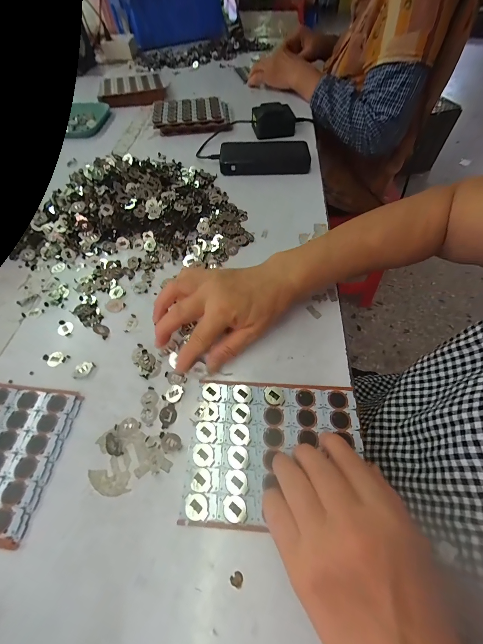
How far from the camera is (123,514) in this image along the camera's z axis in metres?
0.214

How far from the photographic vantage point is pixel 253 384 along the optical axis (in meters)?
0.266

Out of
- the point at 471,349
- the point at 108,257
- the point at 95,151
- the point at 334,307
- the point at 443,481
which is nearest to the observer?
the point at 443,481

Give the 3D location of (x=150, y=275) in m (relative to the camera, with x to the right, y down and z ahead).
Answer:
(-0.117, -0.060, 0.348)

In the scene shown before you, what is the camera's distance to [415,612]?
0.133 meters

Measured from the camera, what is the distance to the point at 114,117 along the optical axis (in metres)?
0.577

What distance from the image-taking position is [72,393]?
0.264 m

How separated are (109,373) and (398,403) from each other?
0.297 m

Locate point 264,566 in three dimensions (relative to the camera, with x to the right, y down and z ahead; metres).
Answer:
(0.017, 0.176, 0.194)

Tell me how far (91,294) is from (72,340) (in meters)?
0.065

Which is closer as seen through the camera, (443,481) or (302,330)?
(443,481)

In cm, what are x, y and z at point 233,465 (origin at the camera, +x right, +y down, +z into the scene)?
(-0.7, 12.0, 22.5)

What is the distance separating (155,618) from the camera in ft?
0.596

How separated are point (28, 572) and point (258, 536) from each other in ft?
0.560

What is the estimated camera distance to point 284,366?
10.94 inches

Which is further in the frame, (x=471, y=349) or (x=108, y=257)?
(x=108, y=257)

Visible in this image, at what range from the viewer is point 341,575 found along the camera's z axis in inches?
5.53

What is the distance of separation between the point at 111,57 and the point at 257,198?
0.728 m

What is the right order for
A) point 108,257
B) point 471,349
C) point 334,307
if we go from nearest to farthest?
point 471,349 < point 334,307 < point 108,257

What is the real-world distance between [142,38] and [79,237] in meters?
0.822

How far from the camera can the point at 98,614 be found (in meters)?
0.185

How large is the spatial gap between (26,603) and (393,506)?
25.9 centimetres

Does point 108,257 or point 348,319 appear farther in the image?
point 348,319
